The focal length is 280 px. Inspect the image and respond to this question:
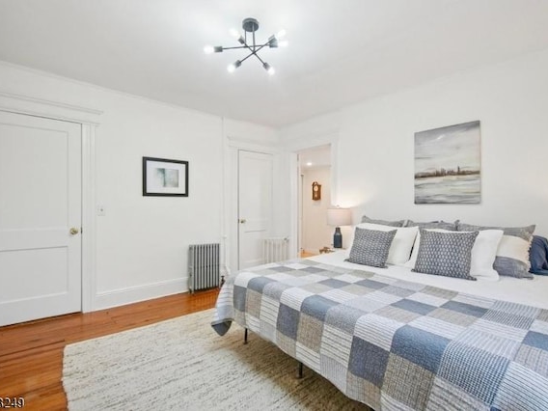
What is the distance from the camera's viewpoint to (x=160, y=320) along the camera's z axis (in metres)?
2.89

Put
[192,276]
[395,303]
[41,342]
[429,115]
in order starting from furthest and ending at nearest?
[192,276], [429,115], [41,342], [395,303]

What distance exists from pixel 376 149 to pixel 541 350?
2756 mm

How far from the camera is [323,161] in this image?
6313mm

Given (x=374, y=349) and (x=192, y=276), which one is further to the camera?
(x=192, y=276)

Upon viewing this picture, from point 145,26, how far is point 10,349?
281cm

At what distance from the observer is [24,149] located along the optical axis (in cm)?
284

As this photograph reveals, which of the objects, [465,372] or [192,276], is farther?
[192,276]

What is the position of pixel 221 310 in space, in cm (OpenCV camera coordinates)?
(-42, 85, 227)

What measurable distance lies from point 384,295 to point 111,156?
10.7 feet

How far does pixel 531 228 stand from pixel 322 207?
4701 mm

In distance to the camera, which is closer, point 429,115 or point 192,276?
point 429,115

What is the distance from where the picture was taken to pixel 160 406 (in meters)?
1.65

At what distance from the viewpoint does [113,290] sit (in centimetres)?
333

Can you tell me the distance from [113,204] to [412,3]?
3.47m

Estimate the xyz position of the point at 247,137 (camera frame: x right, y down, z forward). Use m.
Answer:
(-0.43, -1.11, 4.56)

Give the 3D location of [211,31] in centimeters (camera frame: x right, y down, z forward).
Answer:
(-48, -134, 216)

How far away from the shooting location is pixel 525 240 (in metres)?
2.14

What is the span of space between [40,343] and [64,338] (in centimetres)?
16

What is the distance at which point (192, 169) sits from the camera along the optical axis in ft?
13.1

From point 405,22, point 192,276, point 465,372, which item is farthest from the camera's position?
point 192,276

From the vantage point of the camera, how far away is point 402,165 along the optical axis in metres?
3.22

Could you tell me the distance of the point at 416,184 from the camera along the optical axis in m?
3.09
